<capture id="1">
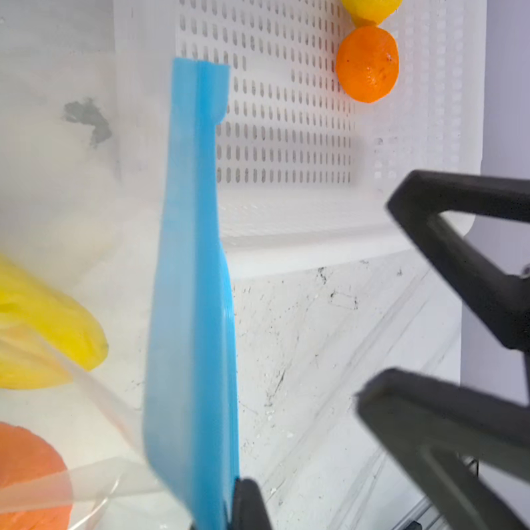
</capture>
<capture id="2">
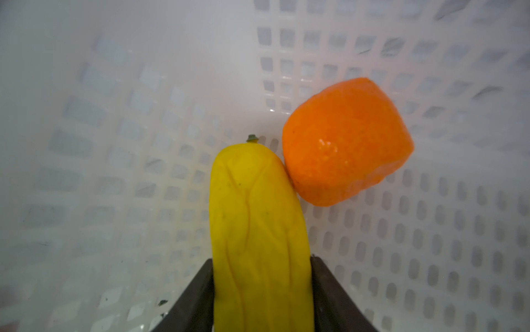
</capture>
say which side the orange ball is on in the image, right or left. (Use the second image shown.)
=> right
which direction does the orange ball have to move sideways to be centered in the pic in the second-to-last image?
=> left
